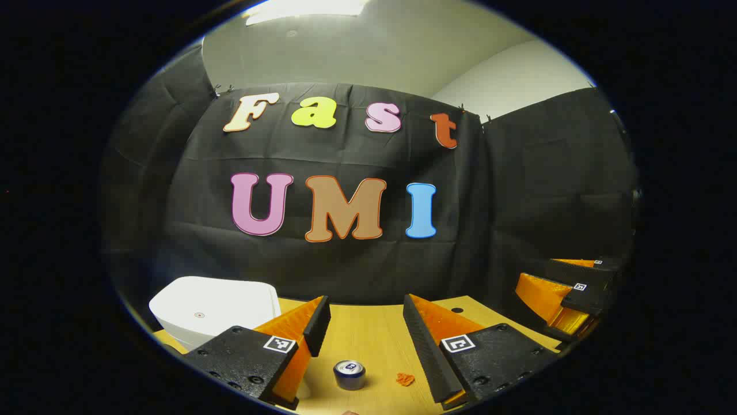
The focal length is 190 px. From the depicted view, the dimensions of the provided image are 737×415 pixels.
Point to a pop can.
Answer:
[349, 374]

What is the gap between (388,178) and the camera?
0.752 m

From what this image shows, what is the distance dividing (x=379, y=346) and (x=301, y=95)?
1.246m

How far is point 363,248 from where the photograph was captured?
27.87 inches

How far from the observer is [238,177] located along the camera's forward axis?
634 millimetres

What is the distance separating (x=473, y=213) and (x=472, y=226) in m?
0.073

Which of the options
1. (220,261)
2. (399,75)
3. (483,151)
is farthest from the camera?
(399,75)

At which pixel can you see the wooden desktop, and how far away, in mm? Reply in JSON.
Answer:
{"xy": [368, 334], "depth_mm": 449}

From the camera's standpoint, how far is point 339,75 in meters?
1.331

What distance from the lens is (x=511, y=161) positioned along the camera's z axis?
0.688 m

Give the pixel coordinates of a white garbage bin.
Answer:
(214, 309)

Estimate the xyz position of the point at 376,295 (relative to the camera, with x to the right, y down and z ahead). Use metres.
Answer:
(0.036, 0.419, 0.700)

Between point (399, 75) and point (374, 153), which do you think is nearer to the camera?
point (374, 153)

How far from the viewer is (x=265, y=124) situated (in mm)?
678

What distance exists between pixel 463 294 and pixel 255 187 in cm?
112.1

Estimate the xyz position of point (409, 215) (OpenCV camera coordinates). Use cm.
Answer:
(17.6, 3.2, 75.2)

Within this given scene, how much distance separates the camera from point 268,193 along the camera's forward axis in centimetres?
65.9

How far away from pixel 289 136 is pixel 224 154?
0.340 metres

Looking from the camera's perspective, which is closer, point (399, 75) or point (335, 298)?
point (335, 298)

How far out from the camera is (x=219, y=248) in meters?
0.585

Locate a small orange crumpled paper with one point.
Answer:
(405, 378)
